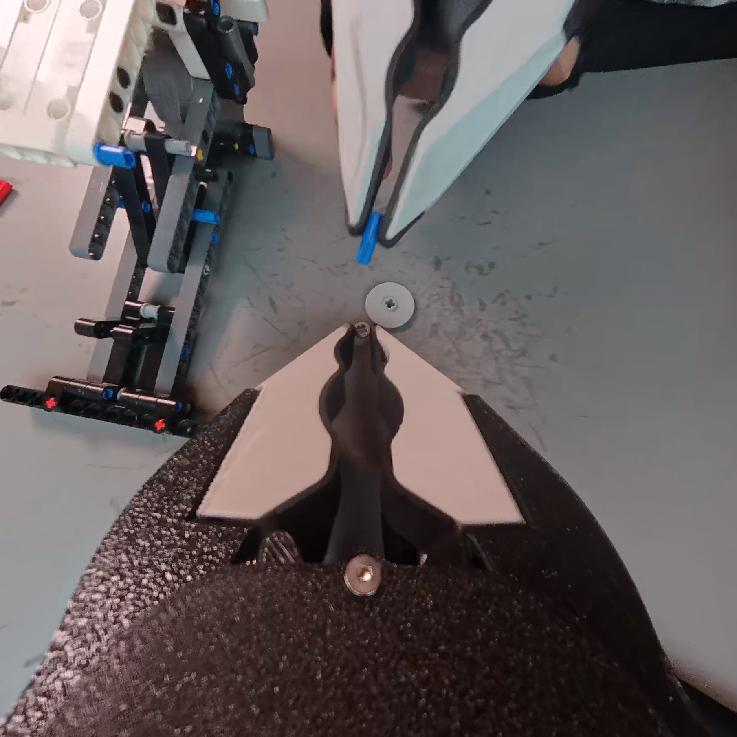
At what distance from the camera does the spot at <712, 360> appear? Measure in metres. Relative to the camera, the spot at <712, 360> sits at a depth of 0.158 metres.
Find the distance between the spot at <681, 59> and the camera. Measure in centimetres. Looking through the camera, the spot at <681, 59> is about 19.5 centimetres away.
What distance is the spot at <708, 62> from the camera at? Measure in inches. The spot at <708, 62> is at a depth of 7.8 inches.
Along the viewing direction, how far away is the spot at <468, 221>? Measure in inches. Seen from the camera, the spot at <468, 221> lies at a depth of 6.9 inches.
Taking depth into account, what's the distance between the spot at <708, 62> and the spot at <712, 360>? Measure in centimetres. The Euclidean distance from the spot at <708, 62> to the spot at <712, 360> measures 18.9 centimetres.
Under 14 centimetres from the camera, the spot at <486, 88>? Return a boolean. True
